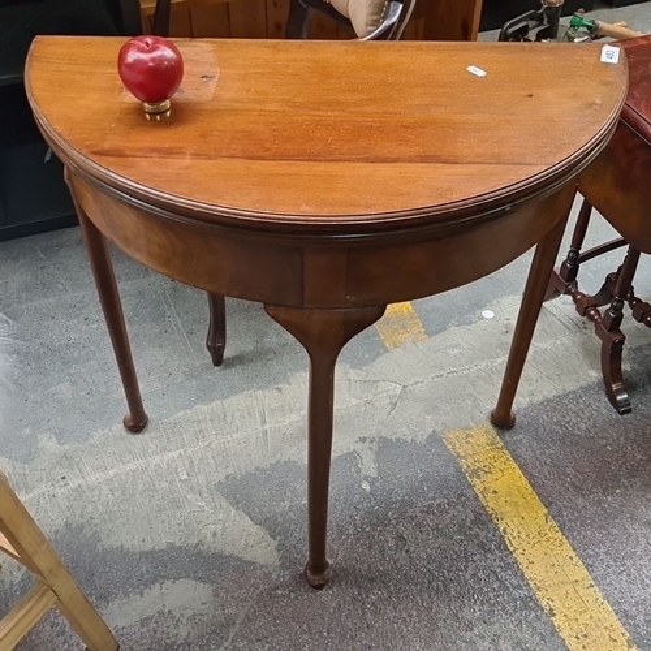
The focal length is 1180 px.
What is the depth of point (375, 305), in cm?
172.0
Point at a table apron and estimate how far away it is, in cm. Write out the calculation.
Position in the image: (324, 255)
Endpoints: (102, 232), (539, 240)
Apparent size = sqrt((539 - 102)^2 + (240 - 232)^2) = 437 px
True size ≈ 63.0 cm
Distance = focal length * true size / apparent size = 1180 * 63.0 / 437 = 170.1 cm
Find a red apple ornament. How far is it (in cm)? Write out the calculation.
Position in the image: (151, 72)
Endpoints: (142, 37), (163, 116)
Apparent size = sqrt((163 - 142)^2 + (116 - 37)^2) = 82 px
True size ≈ 12.0 cm
Distance = focal length * true size / apparent size = 1180 * 12.0 / 82 = 172.7 cm
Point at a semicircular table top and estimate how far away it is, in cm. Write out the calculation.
Position in the image: (327, 182)
Endpoints: (72, 193), (603, 146)
Apparent size = sqrt((603 - 72)^2 + (193 - 146)^2) = 533 px
True size ≈ 78.7 cm
Distance = focal length * true size / apparent size = 1180 * 78.7 / 533 = 174.2 cm
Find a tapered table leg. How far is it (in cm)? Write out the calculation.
Position in the image: (320, 410)
Endpoints: (315, 587), (326, 311)
Apparent size = sqrt((326 - 315)^2 + (587 - 311)^2) = 276 px
True size ≈ 42.8 cm
Distance = focal length * true size / apparent size = 1180 * 42.8 / 276 = 183.0 cm
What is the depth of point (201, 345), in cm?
276.0
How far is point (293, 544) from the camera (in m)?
2.299
